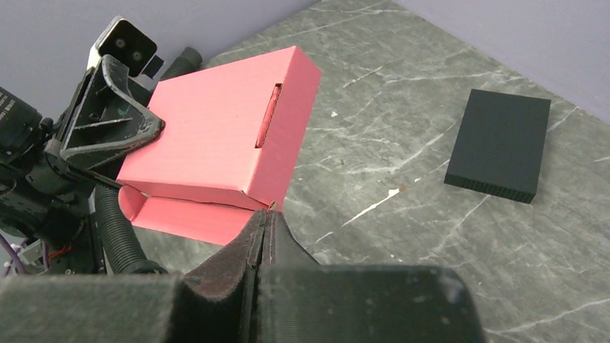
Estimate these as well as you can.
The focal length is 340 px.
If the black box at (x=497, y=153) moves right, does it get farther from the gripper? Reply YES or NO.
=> YES
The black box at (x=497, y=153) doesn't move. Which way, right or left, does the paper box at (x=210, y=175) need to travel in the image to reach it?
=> right
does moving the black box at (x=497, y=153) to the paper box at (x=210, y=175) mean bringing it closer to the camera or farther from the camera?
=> closer
